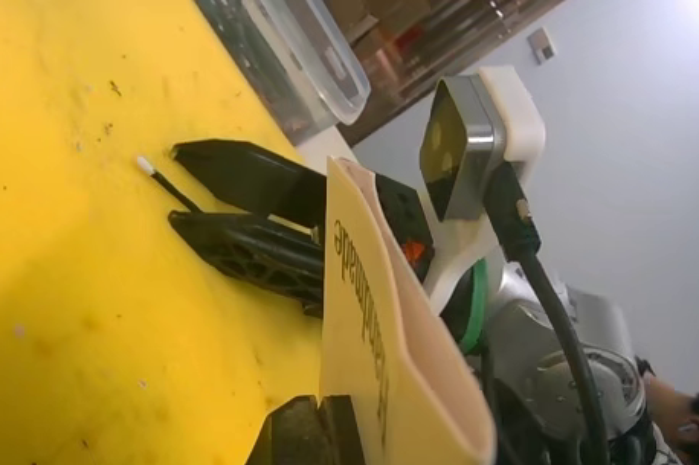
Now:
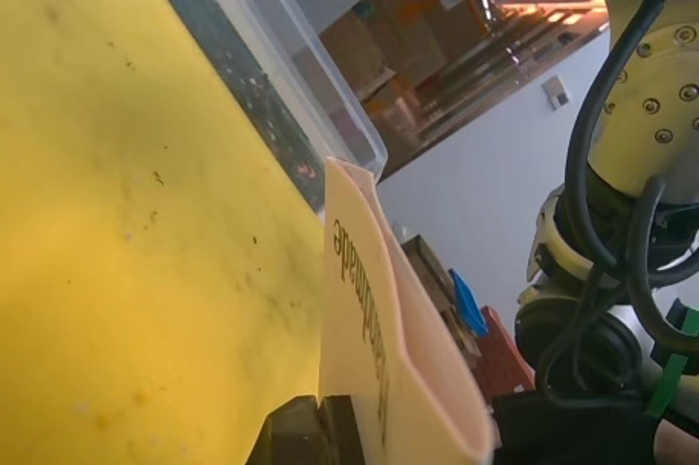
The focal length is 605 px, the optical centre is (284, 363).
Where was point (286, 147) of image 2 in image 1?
[261, 75]
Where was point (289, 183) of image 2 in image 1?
[264, 113]
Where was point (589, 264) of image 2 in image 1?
moved
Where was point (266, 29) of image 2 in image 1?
out of view
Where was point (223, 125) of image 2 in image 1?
[191, 46]
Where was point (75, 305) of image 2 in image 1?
[12, 215]
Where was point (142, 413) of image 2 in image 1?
[94, 340]
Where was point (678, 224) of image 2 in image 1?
moved
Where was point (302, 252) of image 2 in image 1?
hidden
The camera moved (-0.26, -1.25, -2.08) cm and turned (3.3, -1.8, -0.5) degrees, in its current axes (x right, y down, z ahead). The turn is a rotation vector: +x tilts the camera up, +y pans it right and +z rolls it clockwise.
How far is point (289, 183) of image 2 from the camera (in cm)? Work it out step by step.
Same point in image 1: (264, 113)
Lens distortion: small
Corrected for the turn = (264, 113) rotated by (-3.3, 1.8, 0.5) degrees = (285, 153)
Shift in y = 153 - 183 = -30 px
Pixels from centre = 153 - 363 = -210 px
Depth = (focal length * move down - pixels from centre * move ahead) / shift = (605 * (-1.25) - (-210) * (-2.08)) / (-30) = (-756.25 - 436.8) / (-30) = -1193.05 / (-30) = 39.8 cm
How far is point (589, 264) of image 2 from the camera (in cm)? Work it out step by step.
Same point in image 1: it moved, so can't triangulate
Depth by eye: about 26.1 cm
